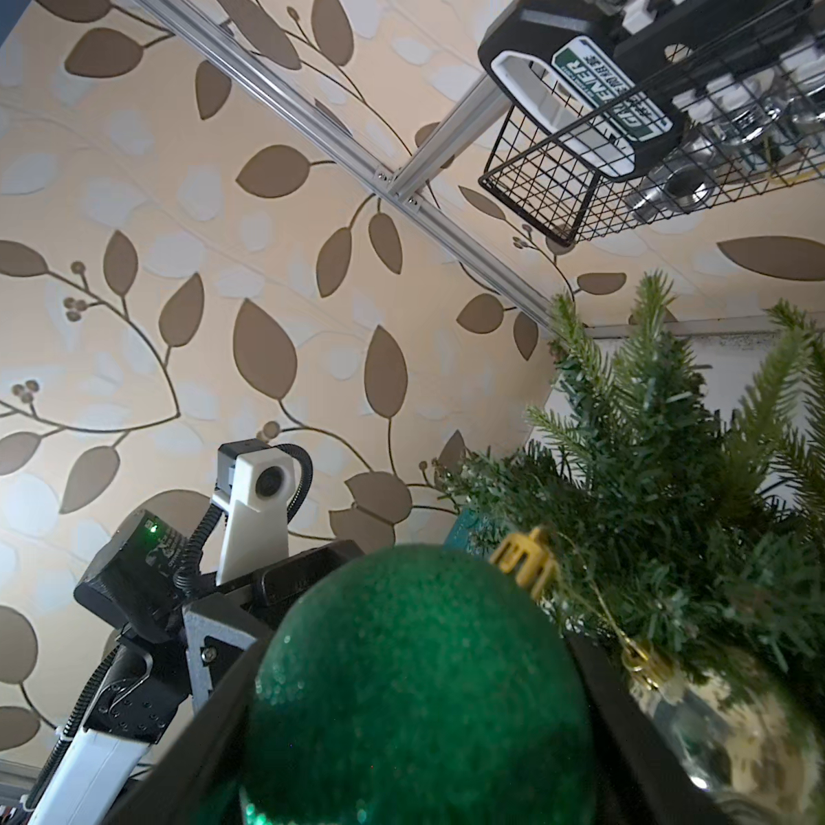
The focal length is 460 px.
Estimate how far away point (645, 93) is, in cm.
23.7
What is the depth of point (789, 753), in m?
0.131
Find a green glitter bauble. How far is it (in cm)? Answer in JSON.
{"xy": [421, 709], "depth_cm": 7.0}
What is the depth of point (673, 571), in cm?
14.9
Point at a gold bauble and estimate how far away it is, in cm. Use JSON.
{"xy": [742, 740], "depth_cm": 13.4}
